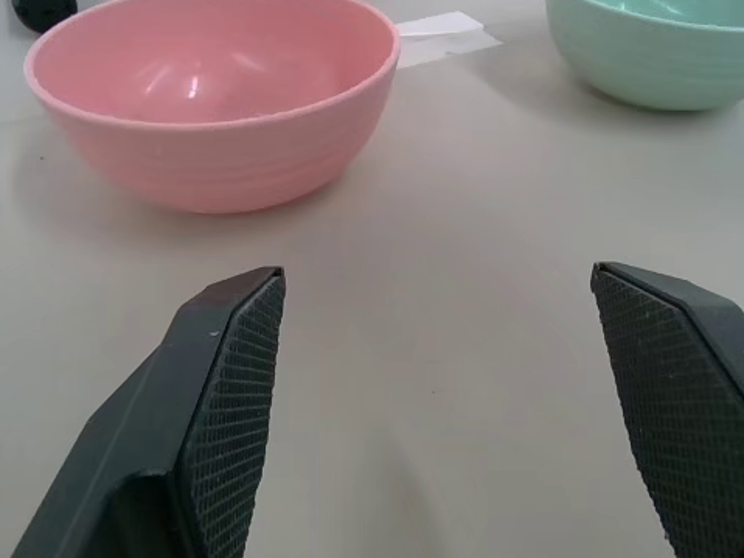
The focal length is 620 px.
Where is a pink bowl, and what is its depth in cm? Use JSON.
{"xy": [215, 87], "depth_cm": 29.9}
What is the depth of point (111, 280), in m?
0.22
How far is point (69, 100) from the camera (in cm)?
23.9
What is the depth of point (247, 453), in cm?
7.8
